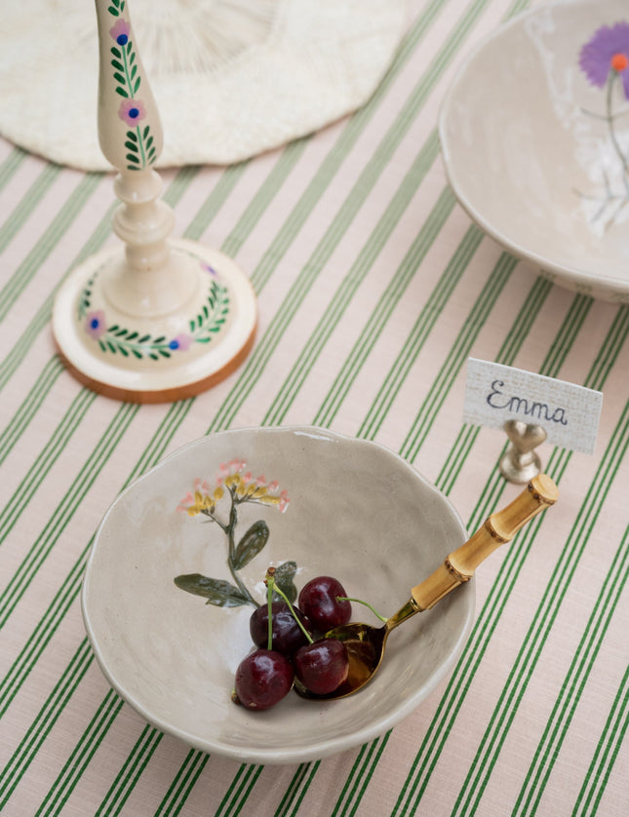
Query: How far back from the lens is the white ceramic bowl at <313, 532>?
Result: It's roughly 60.8 cm from the lens.
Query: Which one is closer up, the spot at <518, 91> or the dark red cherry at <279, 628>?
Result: The closer one is the dark red cherry at <279, 628>.
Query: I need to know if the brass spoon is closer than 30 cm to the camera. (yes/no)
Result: No
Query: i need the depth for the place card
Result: It's 60.1 cm away.
